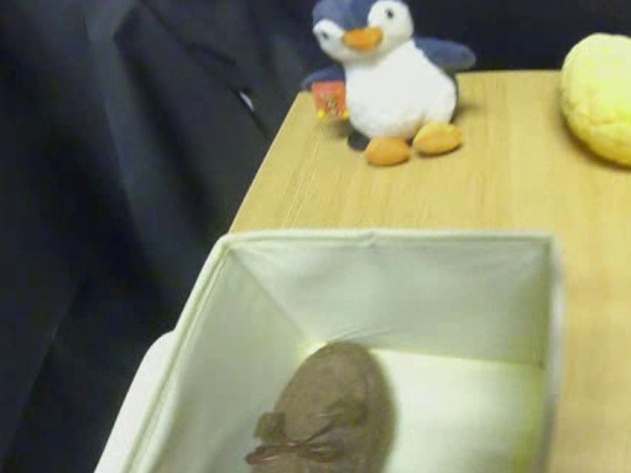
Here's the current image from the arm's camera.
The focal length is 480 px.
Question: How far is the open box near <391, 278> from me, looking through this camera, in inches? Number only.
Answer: 10.6

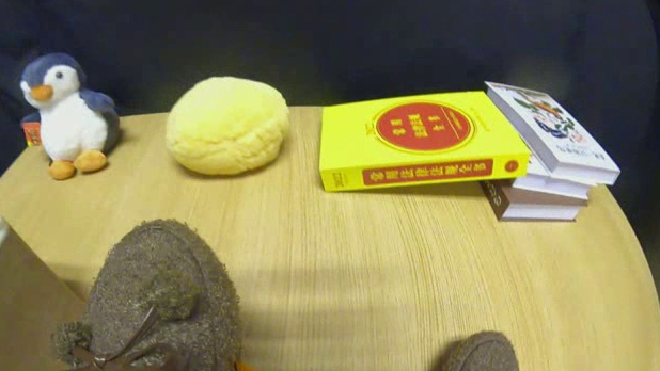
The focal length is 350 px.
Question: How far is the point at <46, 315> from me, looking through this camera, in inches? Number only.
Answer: 7.8

